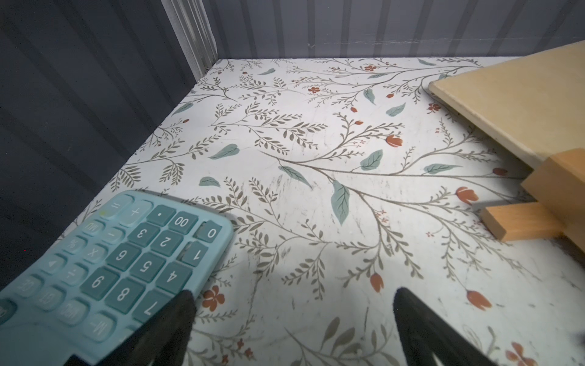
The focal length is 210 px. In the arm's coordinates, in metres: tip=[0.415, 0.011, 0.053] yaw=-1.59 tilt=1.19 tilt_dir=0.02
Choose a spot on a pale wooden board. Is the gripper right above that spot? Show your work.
Pale wooden board: at (521, 98)
Where the gripper would land: (298, 315)
Gap right in the picture ~ 0.206 m
Gap up in the picture ~ 0.151 m
Picture right, in the arm's axes = (cos(yaw), sin(yaw)) = (cos(-1.59), sin(-1.59)) = (-0.019, -1.000)
Picture up, in the arm's axes = (-sin(yaw), cos(yaw)) = (1.000, -0.019)
Move = gap right * picture right + gap up * picture up = 0.206 * (-0.019, -1.000) + 0.151 * (1.000, -0.019) = (0.147, -0.209) m
Goal = tip + move = (0.415, 0.011) + (0.147, -0.209) = (0.562, -0.198) m
Length of the move = sqrt(0.147**2 + (-0.209)**2) = 0.256 m
Lined up (within 0.02 m)? 0.256 >= 0.02, so no
